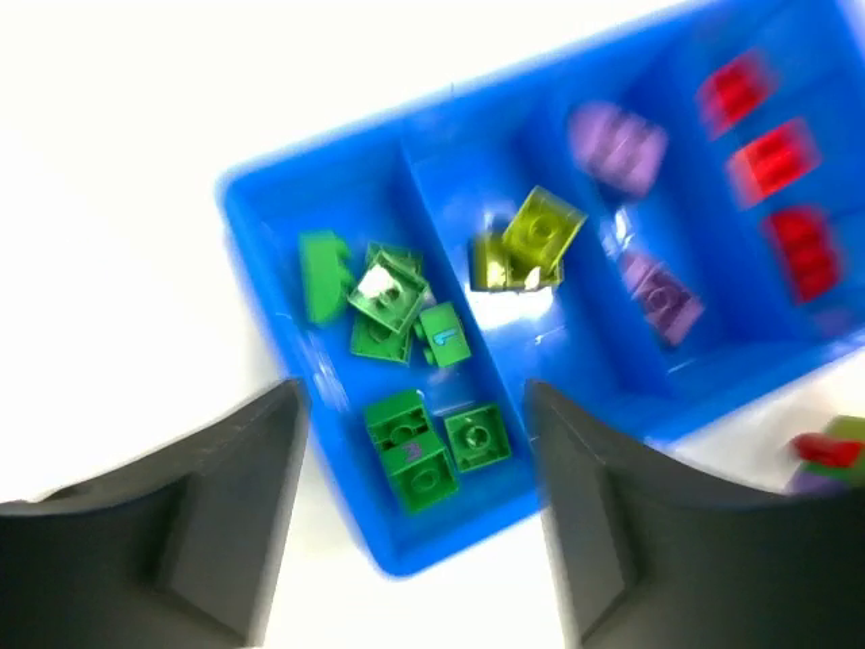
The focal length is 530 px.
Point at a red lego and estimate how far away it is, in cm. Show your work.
Pixel: (764, 156)
Edges: (759, 137), (787, 186)
Span in the image = √((787 - 759)² + (186 - 137)²) = 56 px
Physical span ≈ 3.3 cm
Distance from the camera = focal length × physical span / span in the image = 530 × 3.3 / 56 = 31.2 cm
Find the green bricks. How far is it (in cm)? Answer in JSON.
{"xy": [406, 338], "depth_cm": 30.5}
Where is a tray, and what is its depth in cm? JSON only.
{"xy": [406, 541], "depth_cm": 24.9}
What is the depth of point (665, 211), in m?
0.346
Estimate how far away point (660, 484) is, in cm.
7.4
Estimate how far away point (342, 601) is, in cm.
31.0
